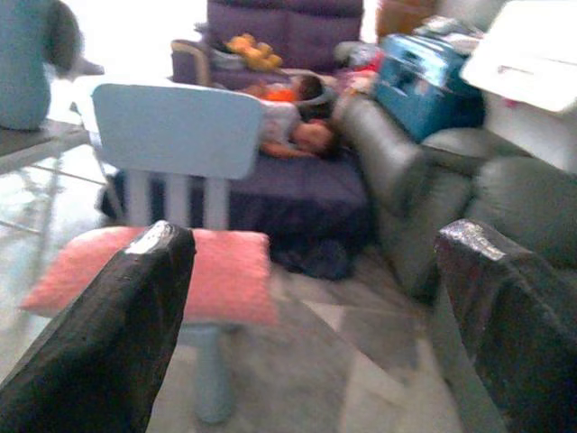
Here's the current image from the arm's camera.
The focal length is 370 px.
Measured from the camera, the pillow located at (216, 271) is 70.1 centimeters away.
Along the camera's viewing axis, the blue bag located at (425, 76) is 109.3 centimeters out.
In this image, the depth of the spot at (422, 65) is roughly 112.8 centimeters.
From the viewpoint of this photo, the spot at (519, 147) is 82.3 centimeters away.
